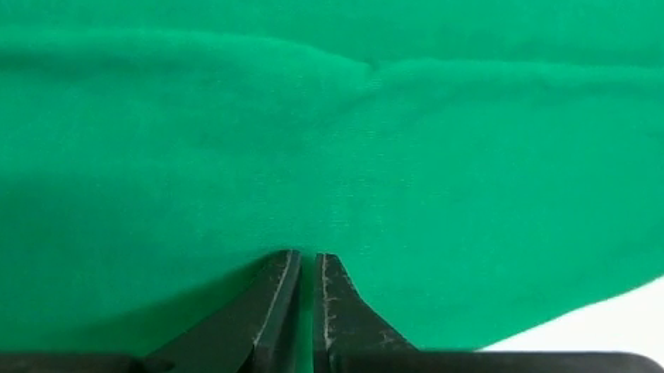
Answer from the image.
Q: Is the green cloth at pixel (336, 71) still farther away than 30mm along the line the tool tip is pointing?
A: Yes.
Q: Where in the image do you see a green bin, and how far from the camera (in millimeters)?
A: No green bin in view.
